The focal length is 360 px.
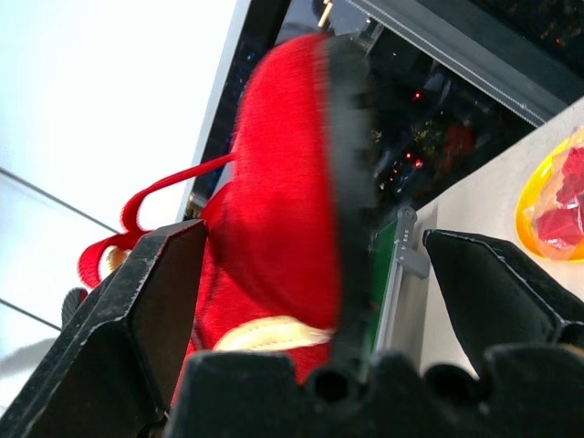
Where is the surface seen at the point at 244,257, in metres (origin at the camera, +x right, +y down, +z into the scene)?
(-0.012, 0.011, 0.103)

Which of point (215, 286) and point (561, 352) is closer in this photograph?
point (561, 352)

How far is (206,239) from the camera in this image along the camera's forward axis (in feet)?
0.370

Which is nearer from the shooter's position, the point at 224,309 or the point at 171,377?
the point at 171,377

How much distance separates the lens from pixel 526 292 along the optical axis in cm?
6.5

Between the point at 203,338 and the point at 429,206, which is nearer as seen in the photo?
the point at 203,338

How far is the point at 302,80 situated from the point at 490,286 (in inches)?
2.70

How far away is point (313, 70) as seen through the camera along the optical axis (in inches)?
3.87

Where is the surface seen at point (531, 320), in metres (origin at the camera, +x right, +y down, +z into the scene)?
(0.044, 0.018, 0.065)

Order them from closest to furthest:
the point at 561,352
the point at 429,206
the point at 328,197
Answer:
the point at 561,352 → the point at 328,197 → the point at 429,206

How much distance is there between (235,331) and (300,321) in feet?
0.073

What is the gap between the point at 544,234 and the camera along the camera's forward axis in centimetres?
37.3

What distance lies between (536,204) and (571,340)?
0.426 meters

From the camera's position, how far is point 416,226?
0.698 m

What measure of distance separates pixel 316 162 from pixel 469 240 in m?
0.041

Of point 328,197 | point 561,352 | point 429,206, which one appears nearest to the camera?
point 561,352

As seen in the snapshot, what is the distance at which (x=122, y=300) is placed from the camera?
0.061 metres

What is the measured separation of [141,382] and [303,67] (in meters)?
0.085

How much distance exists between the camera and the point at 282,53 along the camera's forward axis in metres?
0.105

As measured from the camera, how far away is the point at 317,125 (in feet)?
0.311

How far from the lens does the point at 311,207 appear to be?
0.304ft

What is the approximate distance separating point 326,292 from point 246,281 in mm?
24

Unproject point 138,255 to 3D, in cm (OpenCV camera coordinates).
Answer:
(-3.0, 0.7, 7.3)
